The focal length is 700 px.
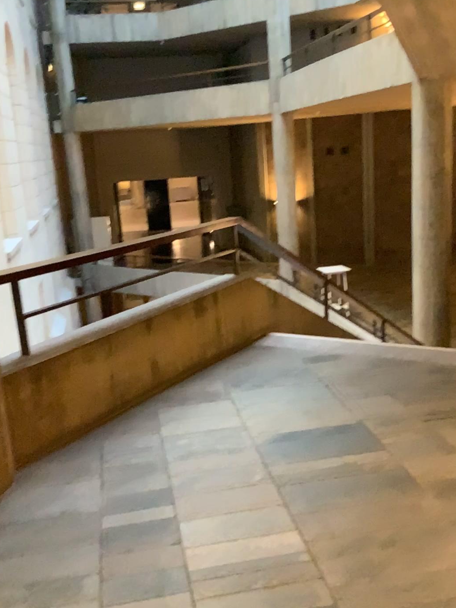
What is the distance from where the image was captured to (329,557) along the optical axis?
100 inches

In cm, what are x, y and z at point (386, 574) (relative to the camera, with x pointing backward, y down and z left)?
(-242, 94, -55)

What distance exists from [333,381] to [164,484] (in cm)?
155

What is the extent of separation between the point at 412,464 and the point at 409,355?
5.64ft

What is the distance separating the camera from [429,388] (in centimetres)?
416

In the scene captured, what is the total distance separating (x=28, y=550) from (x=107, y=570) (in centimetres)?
38

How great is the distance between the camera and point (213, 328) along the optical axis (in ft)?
16.2

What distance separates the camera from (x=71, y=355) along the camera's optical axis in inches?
150

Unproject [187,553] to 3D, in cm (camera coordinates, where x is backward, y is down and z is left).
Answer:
(-263, 93, 15)

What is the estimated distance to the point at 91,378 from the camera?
3946 millimetres

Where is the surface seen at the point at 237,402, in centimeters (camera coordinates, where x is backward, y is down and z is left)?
(-413, 58, -5)

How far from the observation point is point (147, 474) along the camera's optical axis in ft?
10.8

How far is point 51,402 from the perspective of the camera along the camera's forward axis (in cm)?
368

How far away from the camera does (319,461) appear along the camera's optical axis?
3309mm

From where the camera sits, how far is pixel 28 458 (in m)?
3.50
